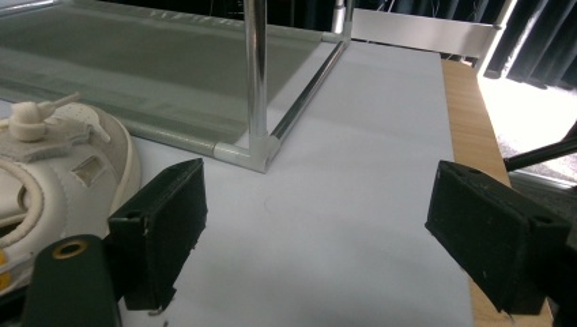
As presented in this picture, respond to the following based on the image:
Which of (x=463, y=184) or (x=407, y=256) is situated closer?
(x=463, y=184)

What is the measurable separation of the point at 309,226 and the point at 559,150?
1.108 m

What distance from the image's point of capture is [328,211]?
165 mm

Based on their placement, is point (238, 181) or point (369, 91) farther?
point (369, 91)

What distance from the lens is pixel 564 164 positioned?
1.193 metres

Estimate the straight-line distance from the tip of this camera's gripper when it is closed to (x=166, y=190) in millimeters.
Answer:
54

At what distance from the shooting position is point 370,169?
0.639ft

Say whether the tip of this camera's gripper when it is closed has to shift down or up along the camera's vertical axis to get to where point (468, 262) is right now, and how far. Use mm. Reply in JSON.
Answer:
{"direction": "down", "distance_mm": 19}

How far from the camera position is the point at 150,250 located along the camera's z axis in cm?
6.4

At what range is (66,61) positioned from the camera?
0.303 m

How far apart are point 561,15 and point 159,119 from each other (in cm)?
198.6

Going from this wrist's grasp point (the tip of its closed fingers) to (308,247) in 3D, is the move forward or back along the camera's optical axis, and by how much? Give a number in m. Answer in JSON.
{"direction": "forward", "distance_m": 0.035}

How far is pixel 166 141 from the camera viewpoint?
0.660 feet

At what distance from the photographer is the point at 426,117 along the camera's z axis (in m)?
0.250

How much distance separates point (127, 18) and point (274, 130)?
14.34 inches

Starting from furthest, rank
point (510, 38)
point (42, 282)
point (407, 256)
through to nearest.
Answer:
point (510, 38) > point (407, 256) > point (42, 282)

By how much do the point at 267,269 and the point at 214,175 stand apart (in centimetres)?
7.2

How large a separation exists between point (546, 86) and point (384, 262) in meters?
2.051

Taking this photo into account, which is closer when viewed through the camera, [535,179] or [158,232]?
[158,232]

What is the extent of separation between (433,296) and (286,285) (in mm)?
65

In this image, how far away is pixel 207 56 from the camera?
329 mm

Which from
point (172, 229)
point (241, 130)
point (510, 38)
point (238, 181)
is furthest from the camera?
point (510, 38)

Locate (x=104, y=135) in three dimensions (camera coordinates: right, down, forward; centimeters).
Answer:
(-9.7, -1.5, 15.5)

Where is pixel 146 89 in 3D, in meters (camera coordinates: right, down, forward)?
(-0.126, -0.067, 0.264)

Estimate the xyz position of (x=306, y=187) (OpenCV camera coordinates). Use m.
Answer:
(0.012, 0.014, 0.179)

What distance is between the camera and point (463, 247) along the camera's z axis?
0.275ft

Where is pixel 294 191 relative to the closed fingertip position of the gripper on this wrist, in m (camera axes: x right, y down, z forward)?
(-0.005, 0.008, 0.063)
